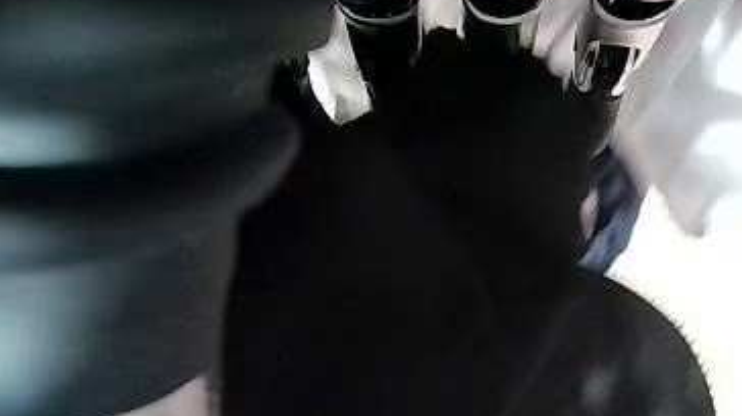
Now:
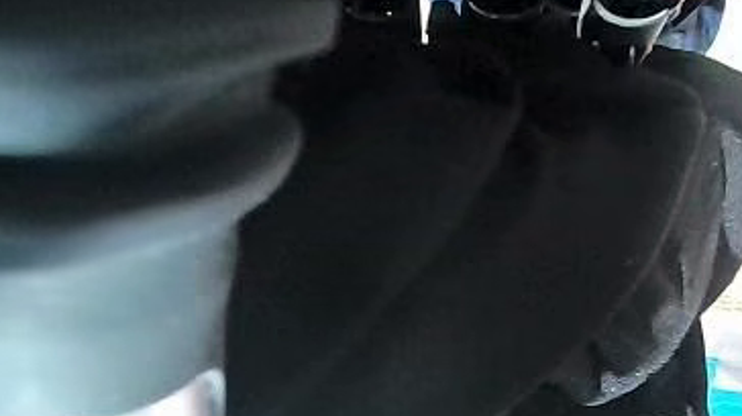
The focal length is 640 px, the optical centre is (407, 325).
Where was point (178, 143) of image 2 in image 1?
on the gripper
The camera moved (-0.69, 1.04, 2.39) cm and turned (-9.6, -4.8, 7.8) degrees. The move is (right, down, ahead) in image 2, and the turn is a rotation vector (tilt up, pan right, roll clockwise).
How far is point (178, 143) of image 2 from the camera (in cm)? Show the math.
Same point in image 1: it moves with the camera, so can't triangulate
Depth by eye ≈ 5.5 cm
